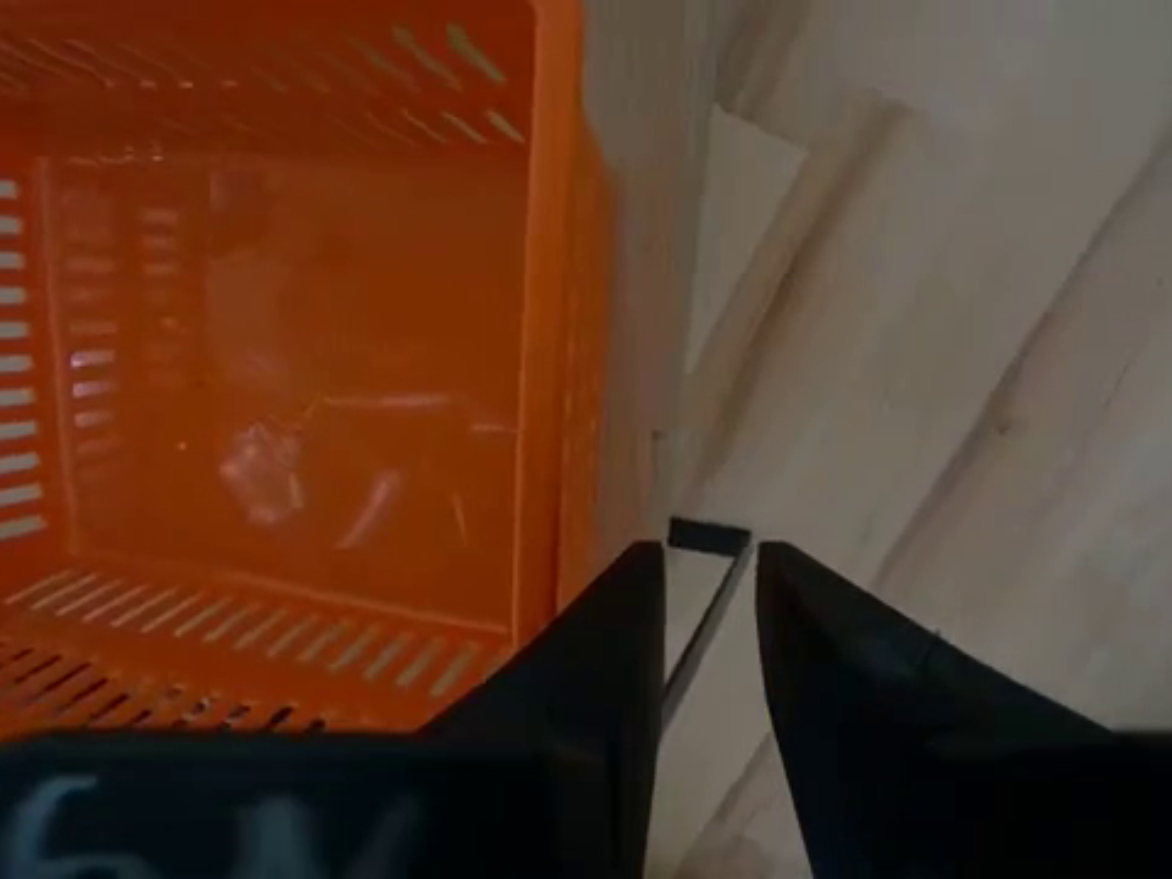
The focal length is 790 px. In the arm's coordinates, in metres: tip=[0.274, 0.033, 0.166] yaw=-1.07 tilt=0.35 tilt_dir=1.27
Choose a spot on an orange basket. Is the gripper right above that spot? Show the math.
Orange basket: at (238, 220)
Going straight down, the gripper lands at: (803, 452)
Offset right in the image: about -0.156 m
Offset up in the image: about 0.073 m
Image right, in the arm's axes = (cos(yaw), sin(yaw)) = (cos(-1.07), sin(-1.07)) = (0.480, -0.877)
Image up, in the arm's axes = (-sin(yaw), cos(yaw)) = (0.877, 0.480)
Move = offset right * image right + offset up * image up = -0.156 * (0.480, -0.877) + 0.073 * (0.877, 0.480) = (-0.011, 0.172) m
Goal = tip + move = (0.274, 0.033) + (-0.011, 0.172) = (0.263, 0.205) m
Distance to move = sqrt((-0.011)^2 + 0.172^2) = 0.172 m
Lined up (within 0.02 m)? 0.172 >= 0.02, so no
